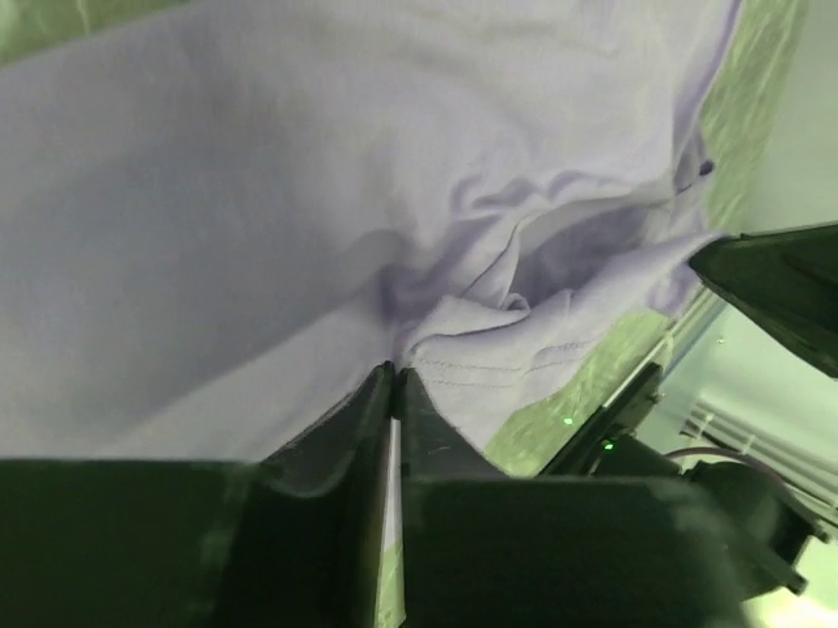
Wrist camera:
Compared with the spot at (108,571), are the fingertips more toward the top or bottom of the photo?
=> top
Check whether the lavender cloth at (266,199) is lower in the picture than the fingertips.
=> no
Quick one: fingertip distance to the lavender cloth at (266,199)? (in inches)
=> 2.4
